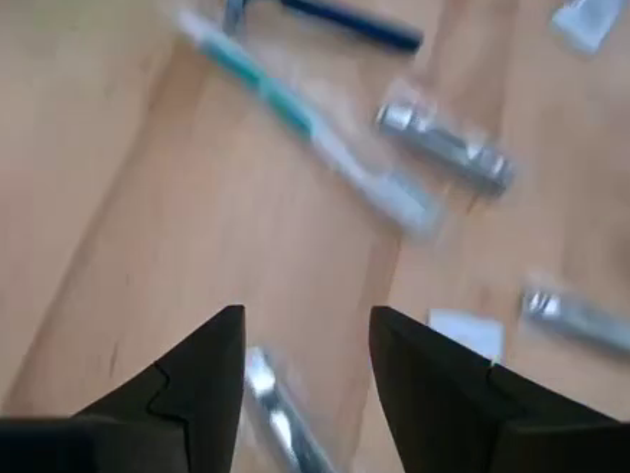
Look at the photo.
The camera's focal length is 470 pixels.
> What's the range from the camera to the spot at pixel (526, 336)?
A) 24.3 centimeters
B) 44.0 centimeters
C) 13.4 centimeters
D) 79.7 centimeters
A
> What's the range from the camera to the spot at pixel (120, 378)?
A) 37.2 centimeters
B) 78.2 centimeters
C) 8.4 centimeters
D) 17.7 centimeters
D
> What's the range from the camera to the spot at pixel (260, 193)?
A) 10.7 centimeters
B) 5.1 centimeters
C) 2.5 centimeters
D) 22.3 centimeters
D
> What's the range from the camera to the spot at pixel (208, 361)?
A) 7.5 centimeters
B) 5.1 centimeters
A
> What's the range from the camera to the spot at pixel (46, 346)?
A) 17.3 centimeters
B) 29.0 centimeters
A
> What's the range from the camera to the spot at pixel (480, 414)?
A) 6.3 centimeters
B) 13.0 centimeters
A
